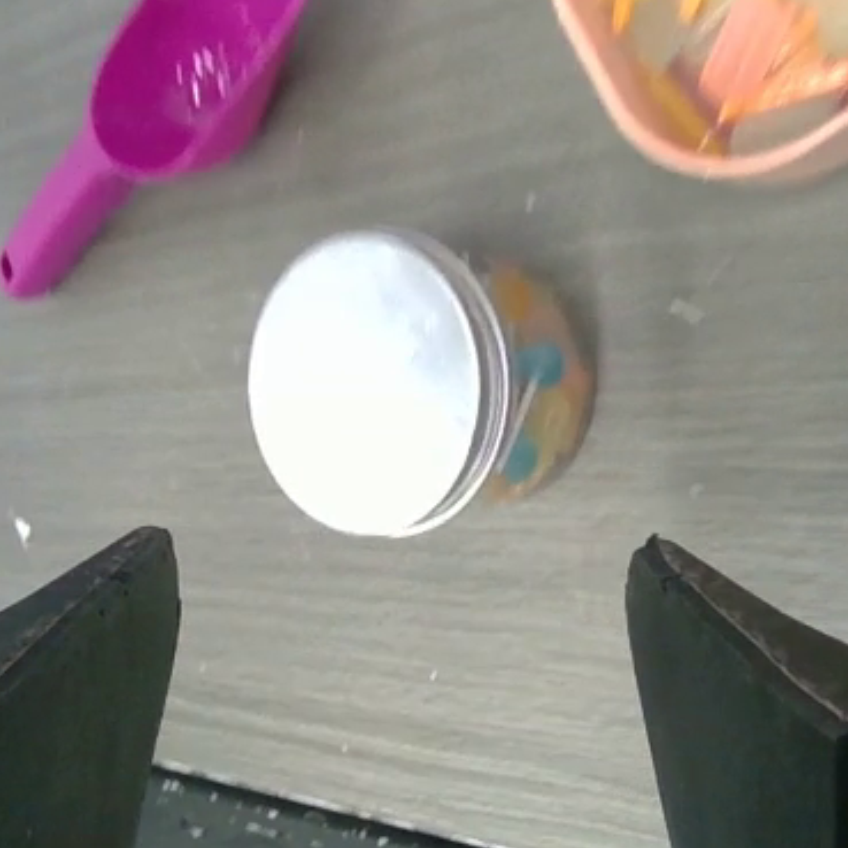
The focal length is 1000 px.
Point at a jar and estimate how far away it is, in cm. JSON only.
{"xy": [421, 382], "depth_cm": 25.8}
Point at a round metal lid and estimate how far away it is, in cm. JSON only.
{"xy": [368, 343], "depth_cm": 26.6}
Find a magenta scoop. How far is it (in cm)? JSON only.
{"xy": [191, 63], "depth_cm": 35.9}
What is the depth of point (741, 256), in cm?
27.7
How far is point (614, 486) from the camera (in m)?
0.30
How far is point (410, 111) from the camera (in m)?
0.33
